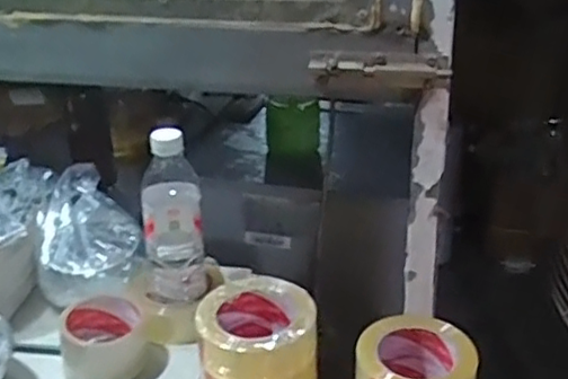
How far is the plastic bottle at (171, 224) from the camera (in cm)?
78.8
